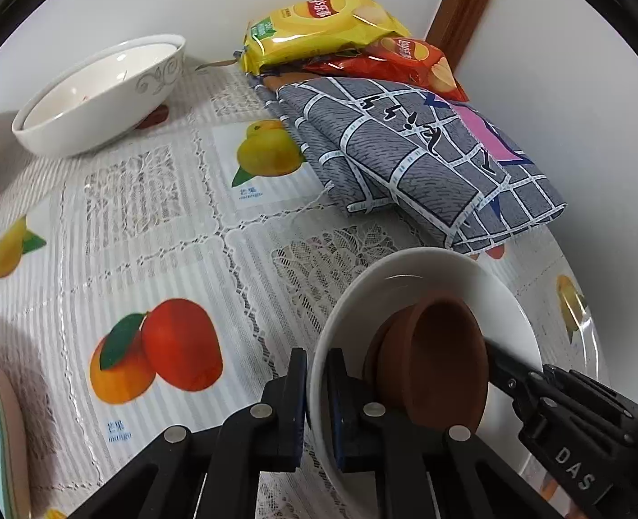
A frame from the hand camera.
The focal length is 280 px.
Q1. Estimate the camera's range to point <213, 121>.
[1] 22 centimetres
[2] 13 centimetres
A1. [1]

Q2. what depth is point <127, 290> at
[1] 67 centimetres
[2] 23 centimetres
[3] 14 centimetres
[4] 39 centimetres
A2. [3]

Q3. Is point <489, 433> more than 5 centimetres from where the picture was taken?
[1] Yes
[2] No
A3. [1]

